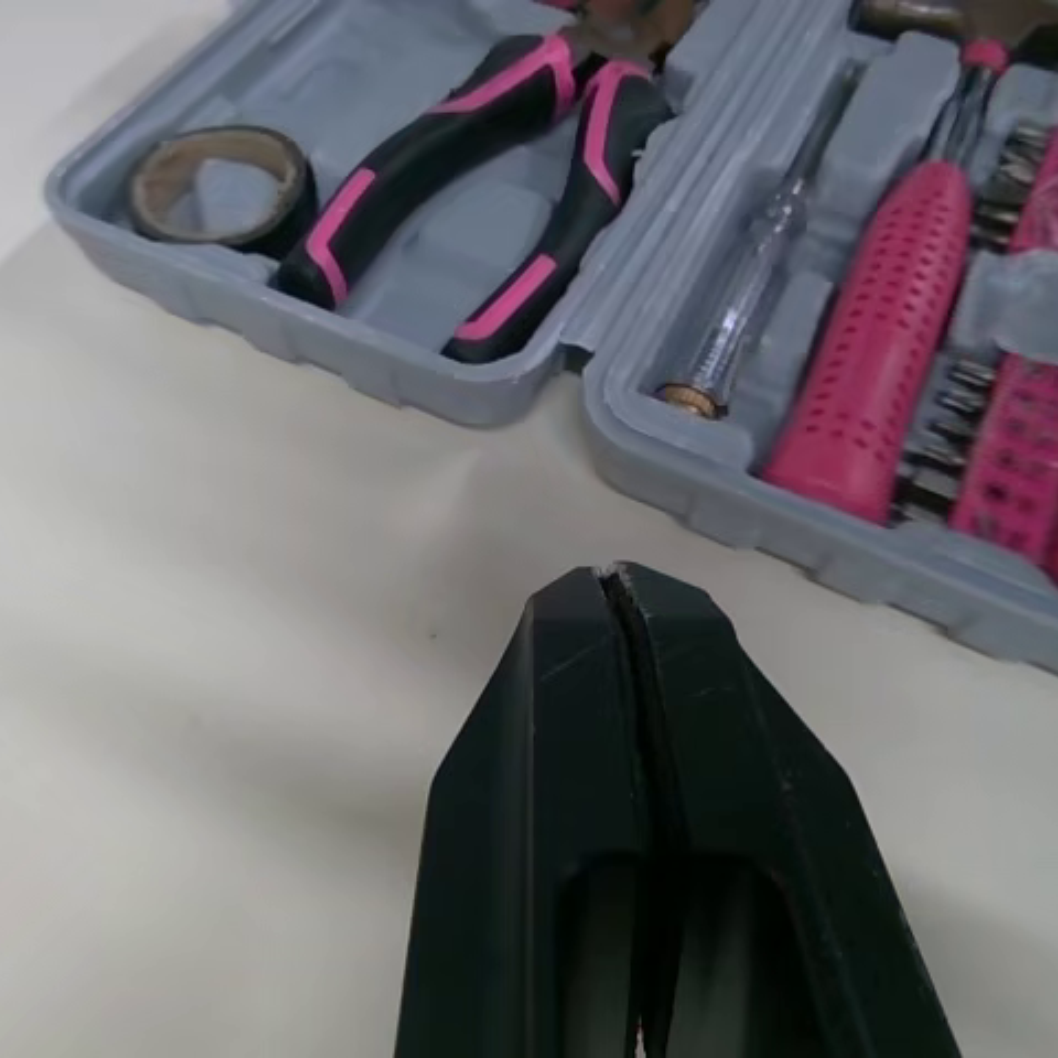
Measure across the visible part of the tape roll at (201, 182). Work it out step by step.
True span ≈ 4.2 cm
Endpoints: (134, 173), (315, 199)
Span in the image = sqrt((315 - 134)^2 + (199 - 173)^2) = 183 px
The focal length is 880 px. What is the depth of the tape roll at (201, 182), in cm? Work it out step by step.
Depth = focal length * true span / span in the image = 880 * 4.2 / 183 = 20.2 cm
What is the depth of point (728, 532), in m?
0.161
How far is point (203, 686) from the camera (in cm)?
14.9
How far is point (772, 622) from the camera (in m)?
0.157
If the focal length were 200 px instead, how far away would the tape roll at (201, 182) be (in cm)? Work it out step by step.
Depth = focal length * true span / span in the image = 200 * 4.2 / 183 = 4.6 cm
